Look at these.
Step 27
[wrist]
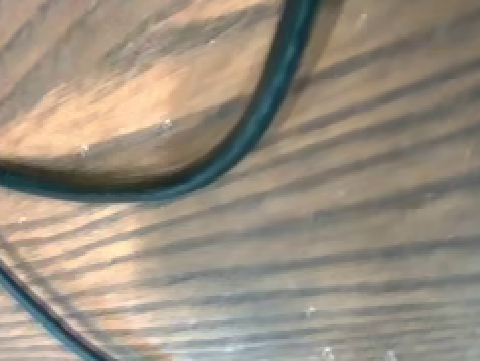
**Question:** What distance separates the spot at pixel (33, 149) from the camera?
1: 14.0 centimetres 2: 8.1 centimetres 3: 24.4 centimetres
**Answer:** 1

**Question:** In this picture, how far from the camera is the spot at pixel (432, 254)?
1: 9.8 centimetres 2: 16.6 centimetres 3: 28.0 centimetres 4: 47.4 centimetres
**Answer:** 1

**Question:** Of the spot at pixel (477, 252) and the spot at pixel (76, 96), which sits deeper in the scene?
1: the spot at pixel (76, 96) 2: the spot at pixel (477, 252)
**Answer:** 1

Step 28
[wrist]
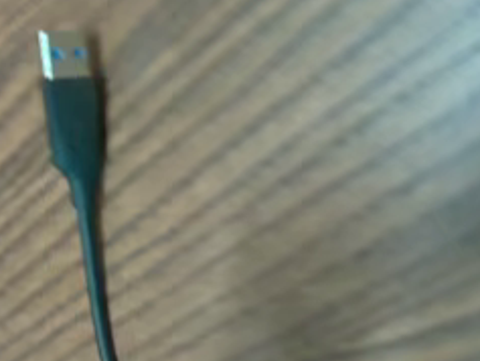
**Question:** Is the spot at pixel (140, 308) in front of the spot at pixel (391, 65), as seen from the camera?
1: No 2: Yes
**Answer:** 1

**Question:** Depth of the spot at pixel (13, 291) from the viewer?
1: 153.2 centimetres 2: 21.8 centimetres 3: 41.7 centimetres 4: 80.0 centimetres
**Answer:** 2

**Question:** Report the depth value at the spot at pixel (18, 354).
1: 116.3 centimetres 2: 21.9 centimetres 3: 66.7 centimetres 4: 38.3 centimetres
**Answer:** 2

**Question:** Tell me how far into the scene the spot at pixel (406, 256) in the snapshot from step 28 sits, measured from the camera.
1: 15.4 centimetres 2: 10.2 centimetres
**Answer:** 1

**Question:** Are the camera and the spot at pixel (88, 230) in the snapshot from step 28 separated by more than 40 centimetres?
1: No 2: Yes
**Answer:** 1

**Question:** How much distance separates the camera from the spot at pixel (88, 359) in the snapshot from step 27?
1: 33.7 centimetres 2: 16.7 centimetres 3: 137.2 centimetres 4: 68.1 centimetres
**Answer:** 2

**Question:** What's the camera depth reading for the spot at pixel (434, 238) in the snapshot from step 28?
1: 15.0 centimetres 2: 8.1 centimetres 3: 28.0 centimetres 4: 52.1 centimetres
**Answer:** 1

